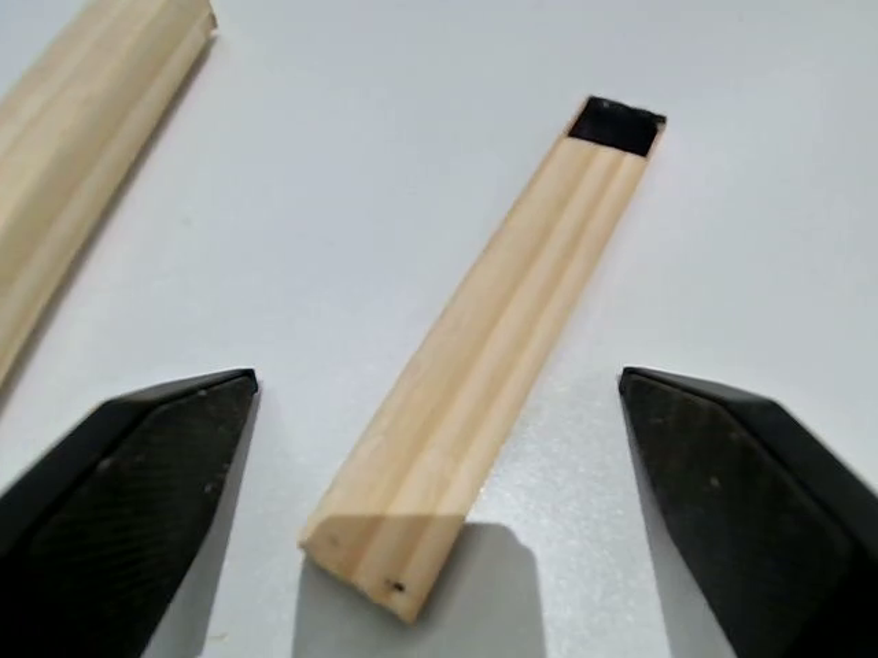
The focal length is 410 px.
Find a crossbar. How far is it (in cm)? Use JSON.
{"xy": [508, 302], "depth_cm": 10.2}
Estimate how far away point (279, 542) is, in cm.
8.9
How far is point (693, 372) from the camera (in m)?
0.104
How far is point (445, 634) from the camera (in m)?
0.082
